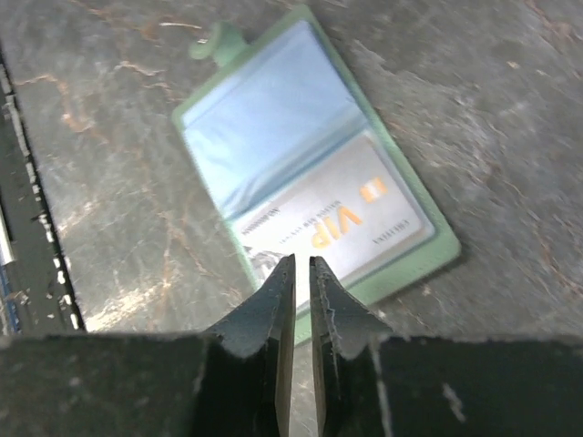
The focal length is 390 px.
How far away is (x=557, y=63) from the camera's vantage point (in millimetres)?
164

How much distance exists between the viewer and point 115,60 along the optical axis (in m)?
0.28

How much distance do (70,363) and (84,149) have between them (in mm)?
293

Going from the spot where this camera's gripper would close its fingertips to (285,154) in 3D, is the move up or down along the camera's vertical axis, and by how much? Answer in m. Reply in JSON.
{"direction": "up", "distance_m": 0.051}

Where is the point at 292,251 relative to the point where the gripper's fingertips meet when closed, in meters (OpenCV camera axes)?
(-0.003, 0.000, 0.050)

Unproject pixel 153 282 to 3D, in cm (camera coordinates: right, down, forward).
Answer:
(-8.7, 4.1, 25.1)

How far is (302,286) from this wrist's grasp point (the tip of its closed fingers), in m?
0.05

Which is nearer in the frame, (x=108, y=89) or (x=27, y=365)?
(x=27, y=365)

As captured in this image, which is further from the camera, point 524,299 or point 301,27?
point 301,27

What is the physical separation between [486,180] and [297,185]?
0.293ft

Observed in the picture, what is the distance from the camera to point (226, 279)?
22.8 centimetres

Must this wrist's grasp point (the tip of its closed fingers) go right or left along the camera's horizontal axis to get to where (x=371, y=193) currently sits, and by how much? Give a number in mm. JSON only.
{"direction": "right", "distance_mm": 34}

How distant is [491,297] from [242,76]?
17.2 cm

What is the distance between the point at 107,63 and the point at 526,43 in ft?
0.86

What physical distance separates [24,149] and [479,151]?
1.086ft

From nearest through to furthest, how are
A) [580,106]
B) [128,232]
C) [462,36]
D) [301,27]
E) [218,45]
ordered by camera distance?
[580,106]
[462,36]
[301,27]
[218,45]
[128,232]

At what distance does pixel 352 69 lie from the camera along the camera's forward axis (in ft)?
0.67

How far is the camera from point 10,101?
0.33 m

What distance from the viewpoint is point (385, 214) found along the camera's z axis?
0.591ft

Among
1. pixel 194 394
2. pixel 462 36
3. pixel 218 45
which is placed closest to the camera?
pixel 194 394

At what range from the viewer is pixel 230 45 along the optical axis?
23.9 centimetres

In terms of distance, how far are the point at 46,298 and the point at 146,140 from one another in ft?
0.47

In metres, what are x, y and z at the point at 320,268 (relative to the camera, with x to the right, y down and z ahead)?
(0.009, 0.016, 0.127)

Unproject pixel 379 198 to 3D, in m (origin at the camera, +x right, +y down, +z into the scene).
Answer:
(0.041, -0.009, 0.182)

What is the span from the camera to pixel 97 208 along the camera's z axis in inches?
10.94

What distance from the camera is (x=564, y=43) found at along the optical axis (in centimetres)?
16.3

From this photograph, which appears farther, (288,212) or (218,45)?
(218,45)
